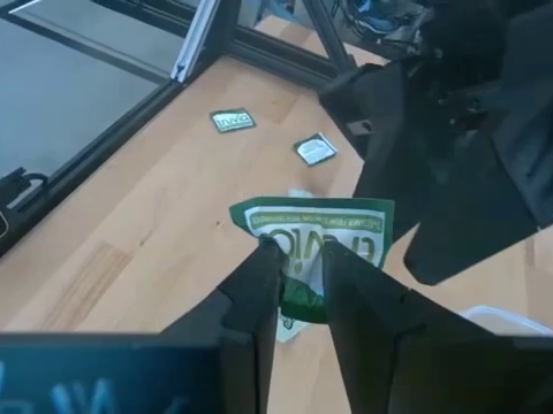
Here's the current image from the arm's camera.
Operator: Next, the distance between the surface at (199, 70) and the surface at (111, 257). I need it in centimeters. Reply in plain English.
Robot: Straight-line distance, the surface at (199, 70) to the surface at (111, 257): 32 cm.
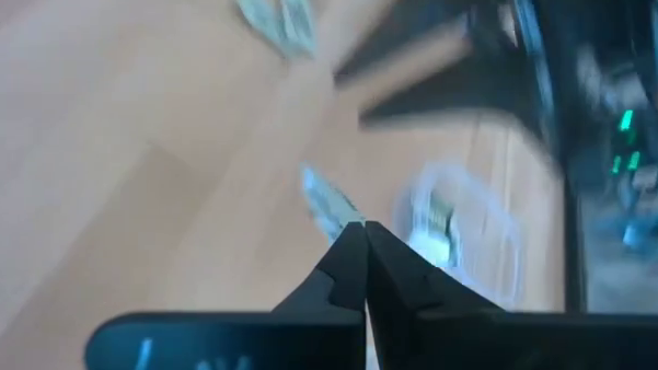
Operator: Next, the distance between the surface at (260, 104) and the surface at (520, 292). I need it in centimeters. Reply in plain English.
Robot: Straight-line distance, the surface at (260, 104) to the surface at (520, 292): 39 cm.
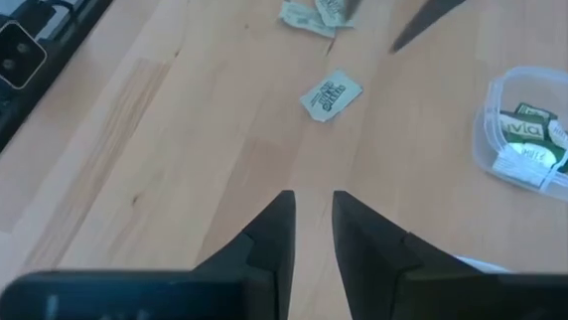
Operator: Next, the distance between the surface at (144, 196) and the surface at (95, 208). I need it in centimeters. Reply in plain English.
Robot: Straight-line distance, the surface at (144, 196) to the surface at (95, 208): 4 cm.
